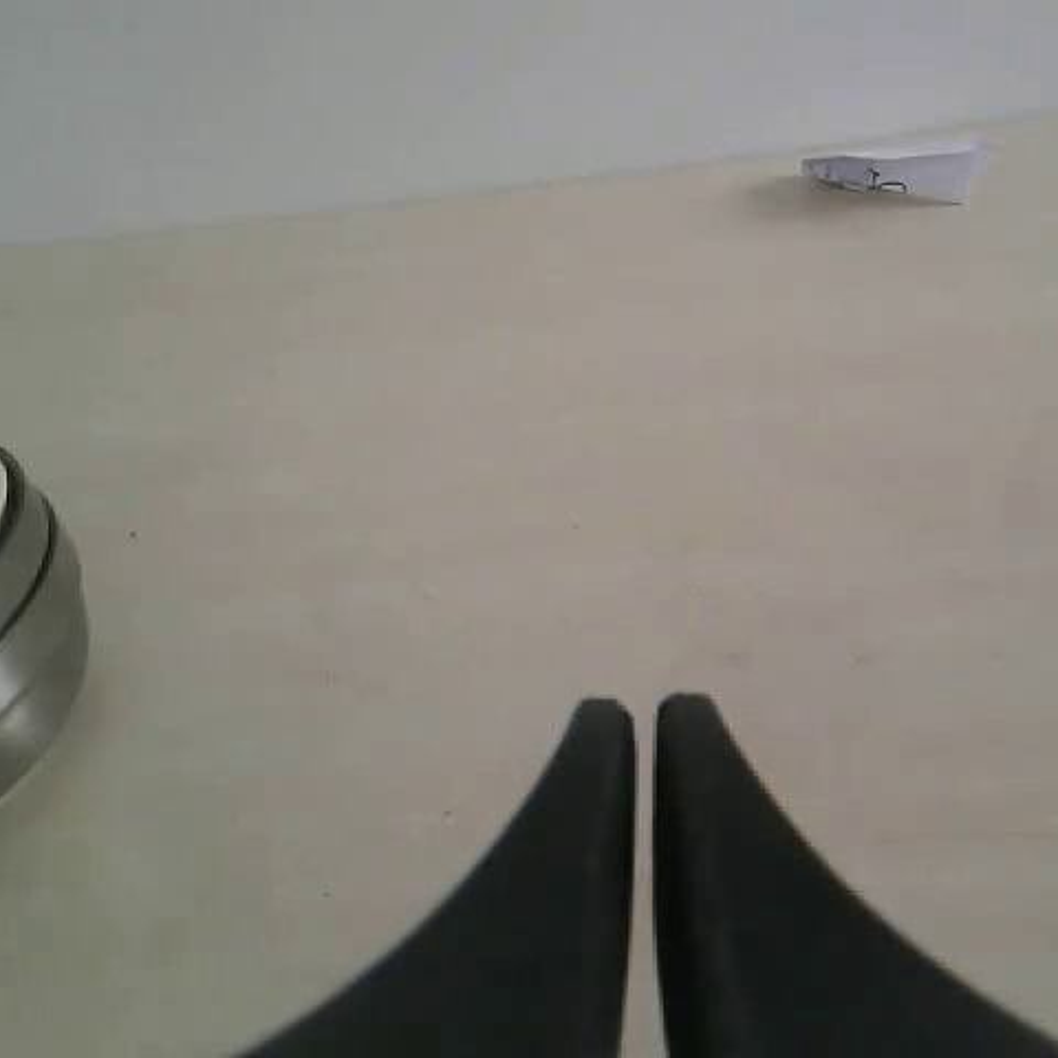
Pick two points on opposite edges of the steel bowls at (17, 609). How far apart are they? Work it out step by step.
Actual span ≈ 9.8 cm
Edge pixels: (17, 461), (17, 783)
Span in the image = 783 - 461 = 322 px
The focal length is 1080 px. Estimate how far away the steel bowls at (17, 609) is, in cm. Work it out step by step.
Distance = focal length * actual span / span in the image = 1080 * 9.8 / 322 = 32.9 cm
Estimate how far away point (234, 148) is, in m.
0.65
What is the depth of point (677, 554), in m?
0.39
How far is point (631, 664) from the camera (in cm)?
34.8
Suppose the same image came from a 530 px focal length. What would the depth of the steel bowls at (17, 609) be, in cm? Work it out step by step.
Distance = focal length * actual span / span in the image = 530 * 9.8 / 322 = 16.1 cm
